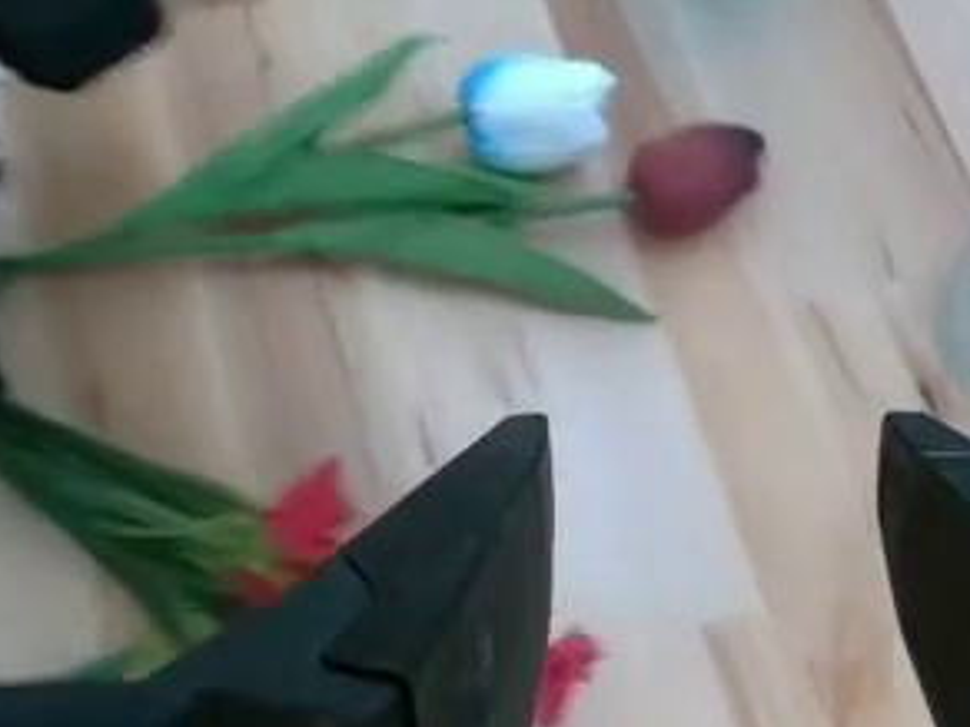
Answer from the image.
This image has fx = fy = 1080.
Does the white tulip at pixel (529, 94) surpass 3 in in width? nope
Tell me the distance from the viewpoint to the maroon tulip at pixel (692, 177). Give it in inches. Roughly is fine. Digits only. 13
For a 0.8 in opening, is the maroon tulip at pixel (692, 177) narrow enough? nope
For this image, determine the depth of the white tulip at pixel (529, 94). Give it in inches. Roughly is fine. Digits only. 13
